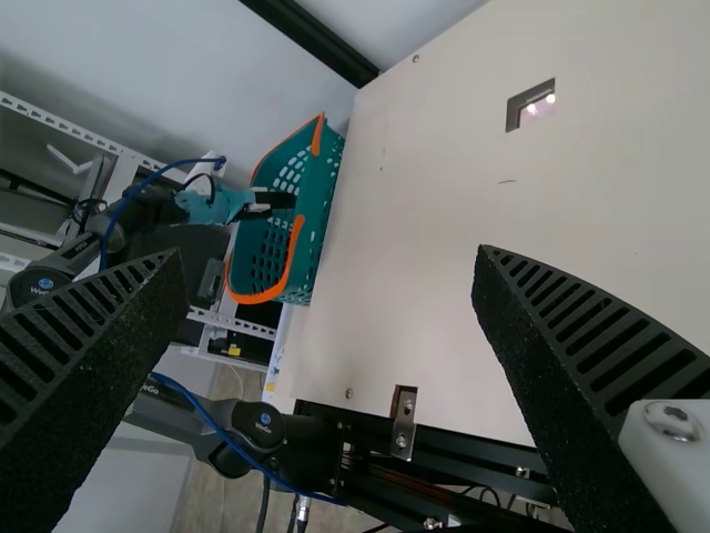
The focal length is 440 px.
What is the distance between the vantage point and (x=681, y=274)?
1.116 feet

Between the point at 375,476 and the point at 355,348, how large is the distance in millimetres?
171

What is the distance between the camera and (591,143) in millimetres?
437

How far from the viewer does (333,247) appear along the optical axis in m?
0.761

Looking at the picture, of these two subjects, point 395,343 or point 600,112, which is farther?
point 395,343

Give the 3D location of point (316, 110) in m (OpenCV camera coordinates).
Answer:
(-0.096, -0.379, 1.061)

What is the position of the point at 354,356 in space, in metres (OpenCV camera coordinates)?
(-0.002, 0.130, 0.623)

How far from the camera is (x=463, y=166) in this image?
1.882 ft

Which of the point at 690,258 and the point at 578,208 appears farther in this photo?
the point at 578,208

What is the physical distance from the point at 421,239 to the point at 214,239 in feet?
3.214

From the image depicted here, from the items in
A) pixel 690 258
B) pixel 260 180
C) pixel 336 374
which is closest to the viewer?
pixel 690 258

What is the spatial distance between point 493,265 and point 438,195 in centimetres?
49.5

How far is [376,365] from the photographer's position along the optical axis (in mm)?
581

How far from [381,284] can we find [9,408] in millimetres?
566

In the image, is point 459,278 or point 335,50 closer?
point 459,278

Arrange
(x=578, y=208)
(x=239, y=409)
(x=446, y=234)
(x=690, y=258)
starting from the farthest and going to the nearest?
(x=446, y=234), (x=239, y=409), (x=578, y=208), (x=690, y=258)

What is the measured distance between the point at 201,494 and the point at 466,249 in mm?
2607

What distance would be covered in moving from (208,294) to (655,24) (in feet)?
4.020

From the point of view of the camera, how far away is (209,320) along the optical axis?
1.304 metres

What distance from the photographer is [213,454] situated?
19.89 inches

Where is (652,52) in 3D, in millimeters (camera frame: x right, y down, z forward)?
(288, -207, 418)

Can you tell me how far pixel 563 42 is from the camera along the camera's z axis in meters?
0.508

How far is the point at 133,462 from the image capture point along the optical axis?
2503 millimetres
